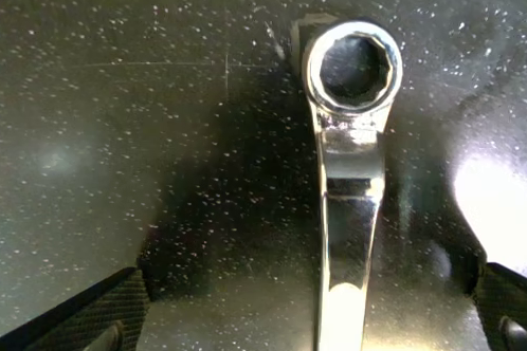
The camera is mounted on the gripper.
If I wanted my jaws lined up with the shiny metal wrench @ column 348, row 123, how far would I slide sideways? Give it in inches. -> right by 0.4 in
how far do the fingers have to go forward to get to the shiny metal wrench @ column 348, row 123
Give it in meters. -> 0.010 m
